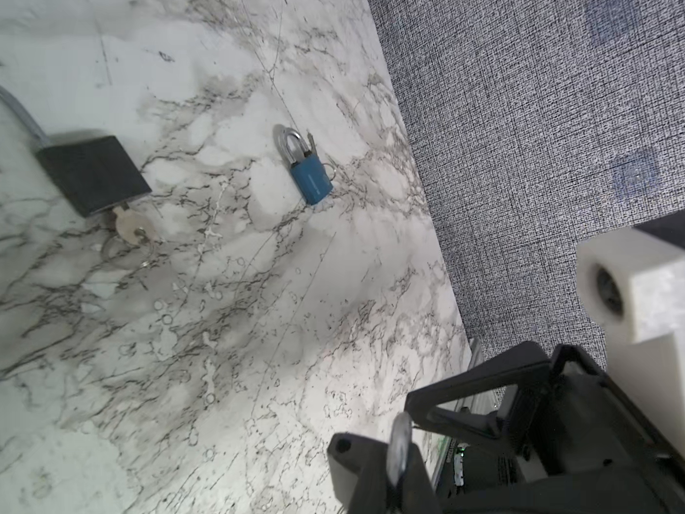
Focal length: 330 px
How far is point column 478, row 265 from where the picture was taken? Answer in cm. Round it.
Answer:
65 centimeters
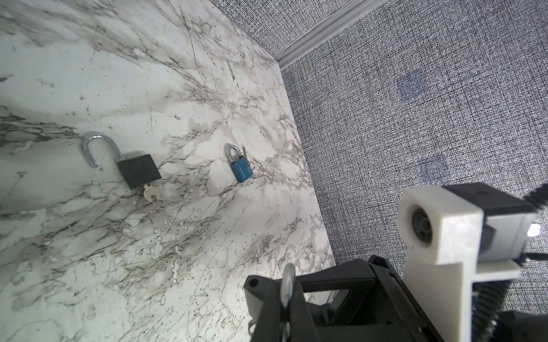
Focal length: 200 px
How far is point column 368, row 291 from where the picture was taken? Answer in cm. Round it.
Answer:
14 centimeters
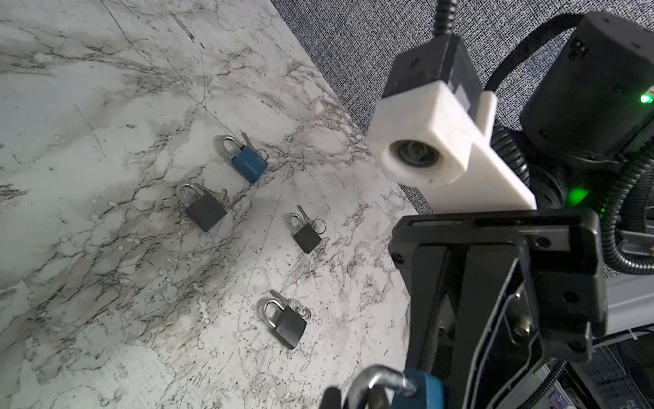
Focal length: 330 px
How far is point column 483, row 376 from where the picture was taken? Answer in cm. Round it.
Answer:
14 centimeters
